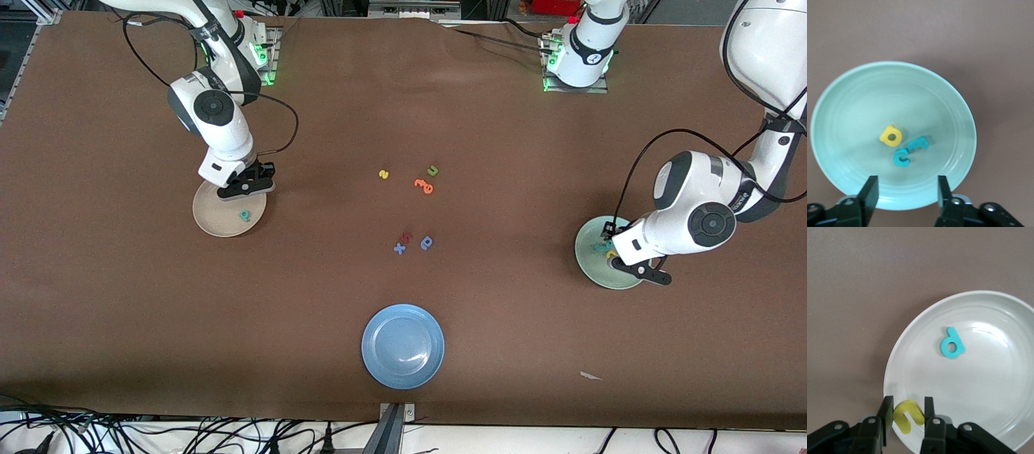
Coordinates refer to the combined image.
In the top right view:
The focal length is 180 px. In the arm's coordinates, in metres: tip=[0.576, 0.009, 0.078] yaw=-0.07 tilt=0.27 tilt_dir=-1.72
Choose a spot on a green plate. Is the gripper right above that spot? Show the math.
Green plate: pixel (861, 99)
Going straight down, the gripper lands at: (912, 143)
Offset right in the image ≈ -0.059 m
Offset up in the image ≈ 0.058 m
Image right, in the arm's axes = (cos(yaw), sin(yaw)) = (cos(-0.07), sin(-0.07)) = (0.998, -0.070)
Image up, in the arm's axes = (-sin(yaw), cos(yaw)) = (0.070, 0.998)
Move = offset right × image right + offset up × image up = -0.059 × (0.998, -0.070) + 0.058 × (0.070, 0.998) = (-0.055, 0.062) m
New position = tip + move = (0.576, 0.009) + (-0.055, 0.062) = (0.521, 0.071) m
Distance to move = √((-0.055)² + 0.062²) = 0.083 m
Lined up (within 0.02 m)? 0.083 ≥ 0.02, so no
